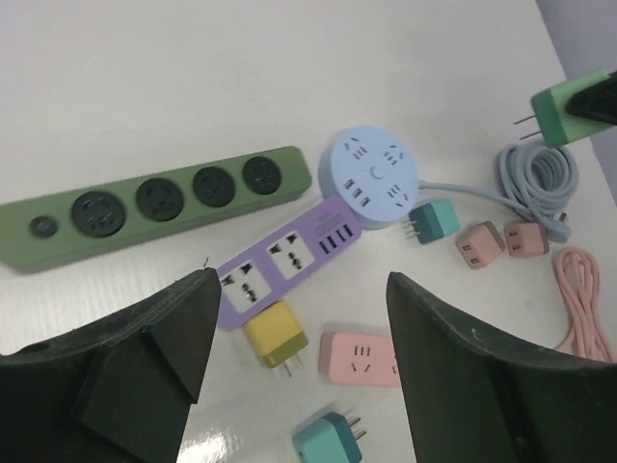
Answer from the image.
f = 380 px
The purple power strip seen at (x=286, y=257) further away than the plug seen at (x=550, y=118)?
yes
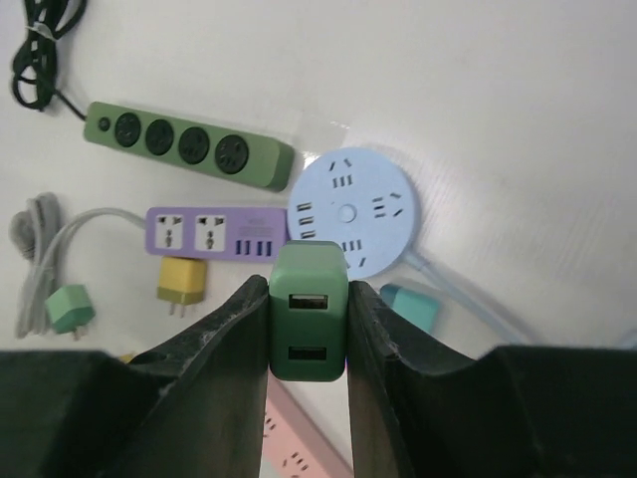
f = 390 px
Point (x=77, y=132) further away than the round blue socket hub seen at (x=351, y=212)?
yes
